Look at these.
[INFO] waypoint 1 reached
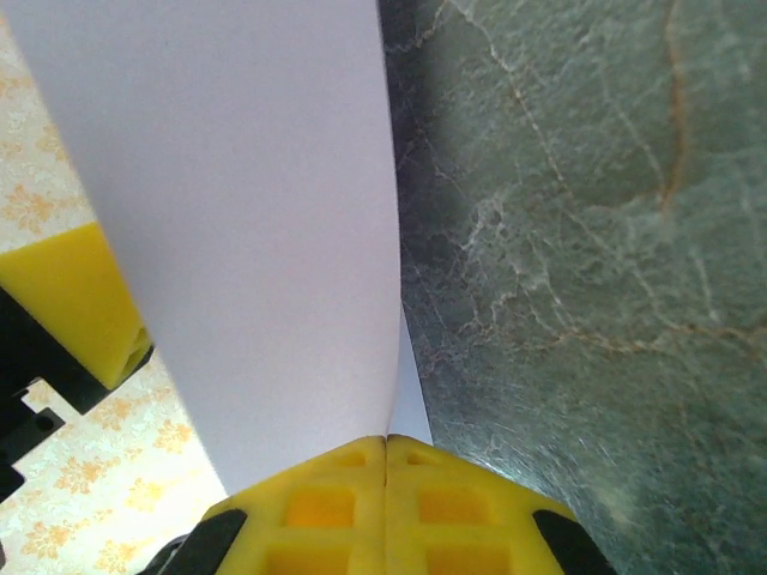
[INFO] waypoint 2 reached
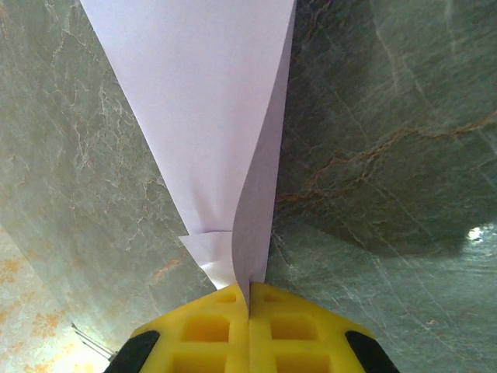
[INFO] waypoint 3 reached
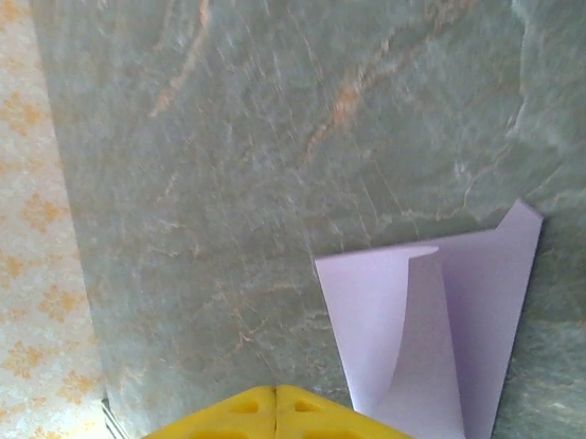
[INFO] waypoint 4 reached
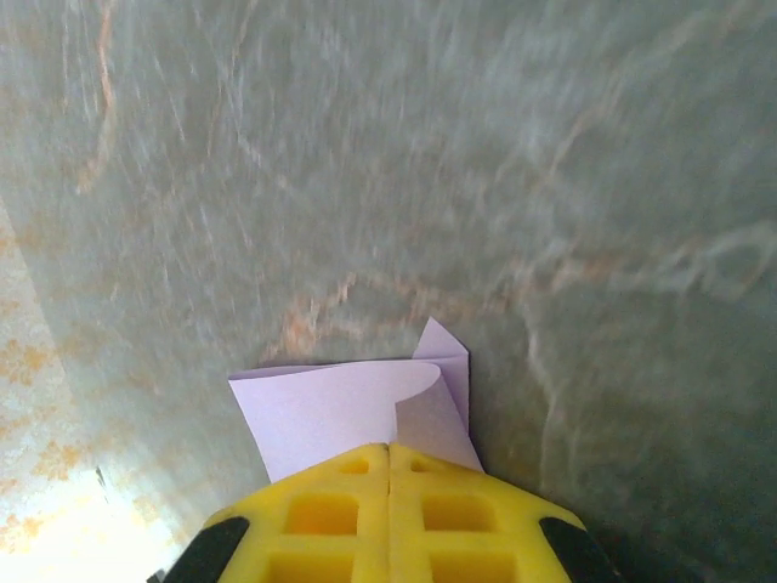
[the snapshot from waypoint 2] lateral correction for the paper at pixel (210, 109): left by 0.014 m
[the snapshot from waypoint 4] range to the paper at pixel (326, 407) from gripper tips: 0.020 m
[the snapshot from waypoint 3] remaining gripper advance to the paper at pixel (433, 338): 0.025 m
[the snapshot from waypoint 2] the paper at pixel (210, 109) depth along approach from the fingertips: 0.034 m
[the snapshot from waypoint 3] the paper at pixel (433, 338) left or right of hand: right
